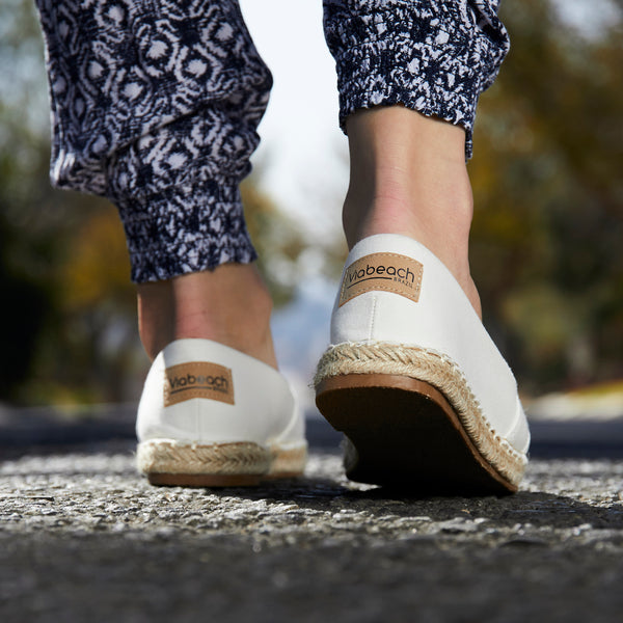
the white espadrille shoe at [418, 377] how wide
9.8 cm
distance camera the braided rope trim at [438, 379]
65.4 cm
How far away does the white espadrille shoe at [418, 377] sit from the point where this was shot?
64.4 cm
